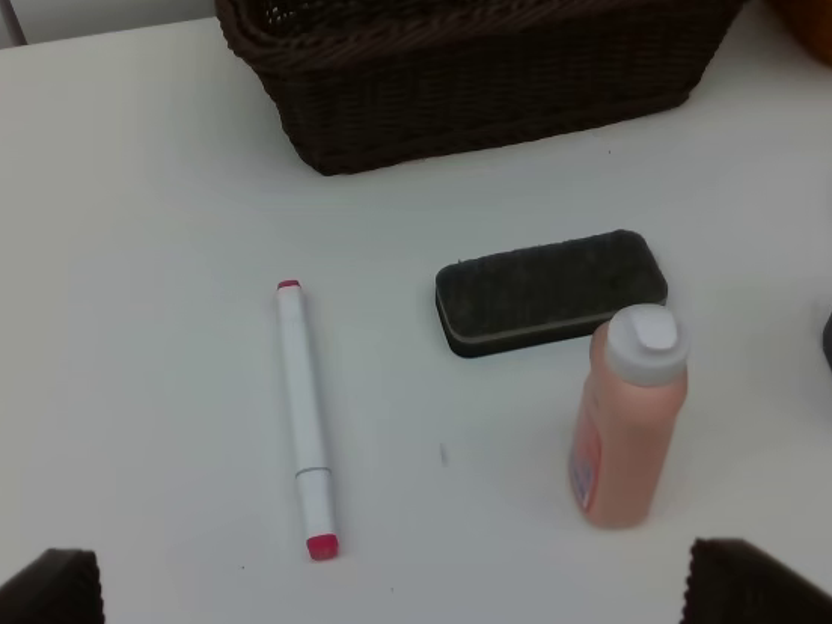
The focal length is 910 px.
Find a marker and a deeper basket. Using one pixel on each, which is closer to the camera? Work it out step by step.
Marker: pixel (312, 471), depth ≈ 40.0 cm
Deeper basket: pixel (379, 74), depth ≈ 47.3 cm
Comparison: 40.0 < 47.3
Closer to the camera: marker
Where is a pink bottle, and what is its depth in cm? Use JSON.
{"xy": [636, 385], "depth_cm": 32.4}
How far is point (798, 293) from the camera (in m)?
0.465
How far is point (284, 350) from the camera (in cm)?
44.5
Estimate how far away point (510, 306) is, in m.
0.448
